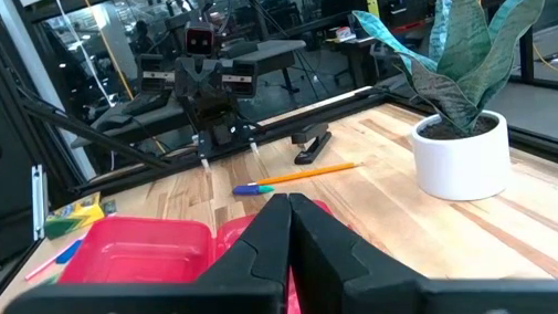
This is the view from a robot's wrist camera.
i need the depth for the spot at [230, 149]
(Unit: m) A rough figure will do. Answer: Approximately 0.74 m.
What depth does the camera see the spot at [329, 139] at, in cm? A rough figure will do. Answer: The depth is 68 cm.
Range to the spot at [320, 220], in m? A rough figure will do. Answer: 0.08 m.
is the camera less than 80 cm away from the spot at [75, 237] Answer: Yes
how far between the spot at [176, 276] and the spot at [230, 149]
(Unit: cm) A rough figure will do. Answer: Roughly 37 cm.
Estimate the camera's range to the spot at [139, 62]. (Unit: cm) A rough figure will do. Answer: 54 cm or so.
